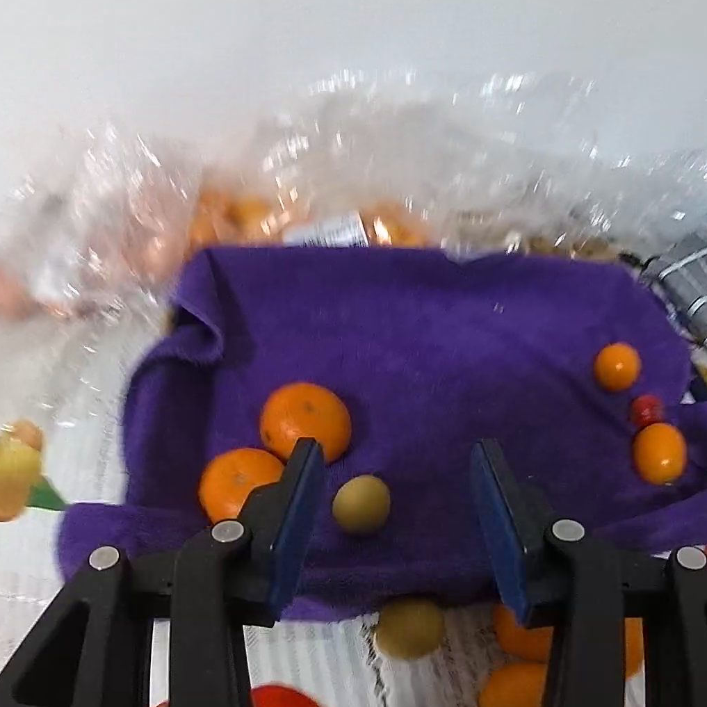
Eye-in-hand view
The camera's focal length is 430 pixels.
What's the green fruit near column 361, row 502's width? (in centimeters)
2.5cm
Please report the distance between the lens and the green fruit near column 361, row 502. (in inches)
6.6in
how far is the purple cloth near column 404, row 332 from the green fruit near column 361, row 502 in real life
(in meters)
0.126m
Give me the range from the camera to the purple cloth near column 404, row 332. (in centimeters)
27.0cm
